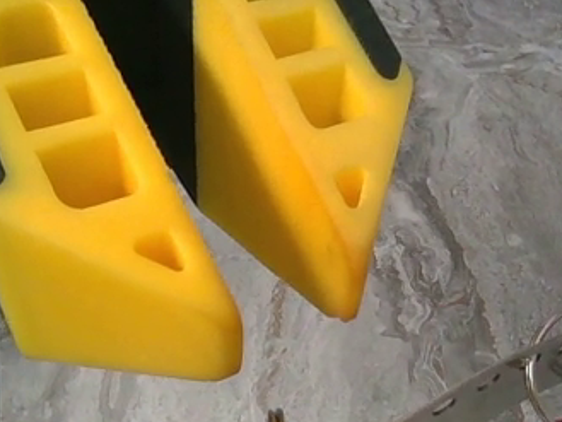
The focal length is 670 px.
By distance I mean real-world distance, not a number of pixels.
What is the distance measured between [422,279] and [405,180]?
9.8cm

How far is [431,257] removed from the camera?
0.458 m

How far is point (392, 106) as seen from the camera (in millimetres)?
105

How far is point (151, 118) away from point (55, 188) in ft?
0.210

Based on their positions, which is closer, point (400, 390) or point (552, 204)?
point (400, 390)

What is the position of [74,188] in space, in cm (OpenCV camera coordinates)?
(-2.8, -0.3, 9.1)

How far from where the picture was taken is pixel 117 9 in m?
0.133

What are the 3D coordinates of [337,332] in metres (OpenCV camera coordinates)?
(0.036, 0.079, 0.426)

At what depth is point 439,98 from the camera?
0.579 m

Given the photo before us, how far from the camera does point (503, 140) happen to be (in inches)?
20.80

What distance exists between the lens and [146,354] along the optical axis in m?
0.090

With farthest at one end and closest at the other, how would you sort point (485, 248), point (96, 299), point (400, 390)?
1. point (485, 248)
2. point (400, 390)
3. point (96, 299)

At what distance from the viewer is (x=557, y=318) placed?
1.325 feet

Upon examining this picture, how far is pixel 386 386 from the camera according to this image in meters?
0.392

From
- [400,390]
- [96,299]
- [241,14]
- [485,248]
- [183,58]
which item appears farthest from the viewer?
[485,248]

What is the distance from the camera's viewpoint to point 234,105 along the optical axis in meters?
0.112

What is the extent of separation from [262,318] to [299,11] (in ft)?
1.149

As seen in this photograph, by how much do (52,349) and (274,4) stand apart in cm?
6.4

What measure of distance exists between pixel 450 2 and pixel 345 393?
0.448m

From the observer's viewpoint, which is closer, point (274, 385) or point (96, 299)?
point (96, 299)

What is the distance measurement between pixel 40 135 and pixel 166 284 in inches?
1.03

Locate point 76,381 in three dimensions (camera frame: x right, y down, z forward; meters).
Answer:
(-0.136, 0.113, 0.433)

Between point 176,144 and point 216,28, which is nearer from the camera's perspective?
point 216,28
